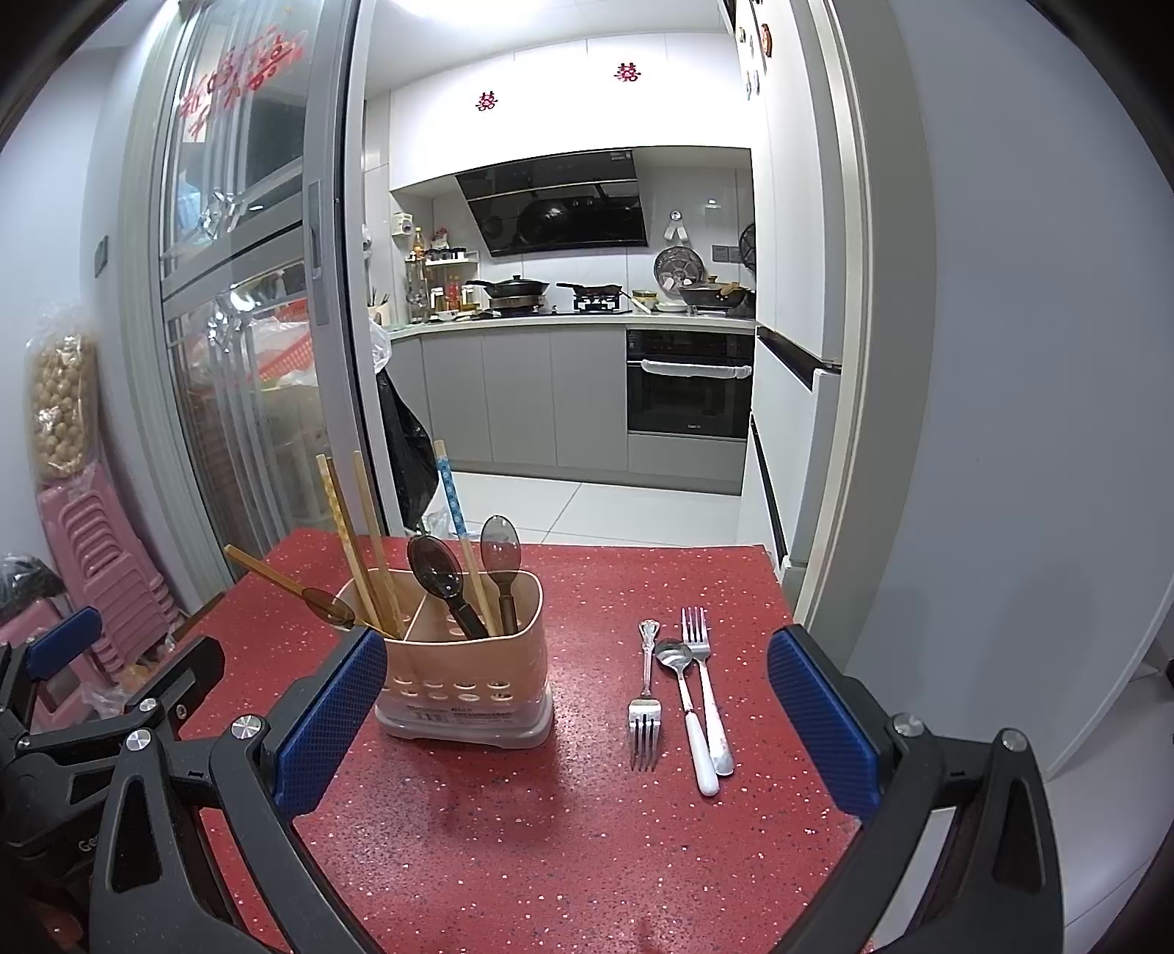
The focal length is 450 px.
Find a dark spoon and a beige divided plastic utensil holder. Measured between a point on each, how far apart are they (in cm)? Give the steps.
Dark spoon: at (499, 538), depth ≈ 33.6 cm
Beige divided plastic utensil holder: at (454, 687), depth ≈ 29.1 cm
Gap in the image plane ≈ 10.7 cm
Depth gap = 33.6 - 29.1 = 4.5 cm
Straight-line distance = √(gap in the image plane² + depth gap²) = √(10.7² + 4.5²) = 11.6 cm
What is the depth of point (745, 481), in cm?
134.4
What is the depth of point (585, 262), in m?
2.114
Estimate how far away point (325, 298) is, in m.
0.511
